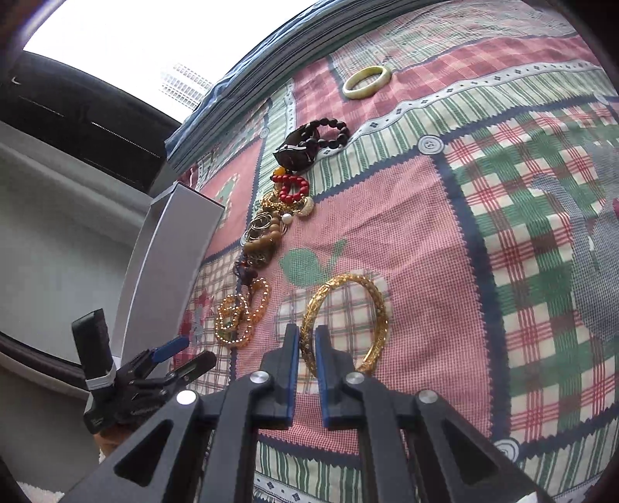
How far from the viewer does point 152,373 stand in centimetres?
33.2

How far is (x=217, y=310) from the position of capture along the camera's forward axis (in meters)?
0.291

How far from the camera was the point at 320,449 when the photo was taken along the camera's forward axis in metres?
0.140

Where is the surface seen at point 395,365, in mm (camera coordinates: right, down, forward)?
(57, 63, 135)

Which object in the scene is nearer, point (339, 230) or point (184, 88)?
point (339, 230)

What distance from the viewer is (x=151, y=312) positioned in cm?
32.7

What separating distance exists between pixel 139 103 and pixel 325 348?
3.327 ft

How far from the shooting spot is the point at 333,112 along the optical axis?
0.284 meters

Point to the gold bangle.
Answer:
(345,317)

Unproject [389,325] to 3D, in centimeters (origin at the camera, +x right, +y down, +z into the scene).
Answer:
(5.6, 3.9, 14.9)

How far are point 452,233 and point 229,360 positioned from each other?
25.5 cm

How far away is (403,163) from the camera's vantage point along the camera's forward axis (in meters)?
0.183

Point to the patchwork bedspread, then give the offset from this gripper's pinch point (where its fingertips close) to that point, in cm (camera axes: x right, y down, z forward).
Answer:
(503,240), offset (12.1, -5.3, -2.1)

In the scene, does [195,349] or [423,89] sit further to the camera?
[195,349]

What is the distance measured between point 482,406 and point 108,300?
1336 mm

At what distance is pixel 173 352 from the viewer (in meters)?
0.265

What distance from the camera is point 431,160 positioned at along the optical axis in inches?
6.40

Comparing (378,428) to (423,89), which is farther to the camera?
(423,89)

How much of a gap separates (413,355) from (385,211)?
111mm
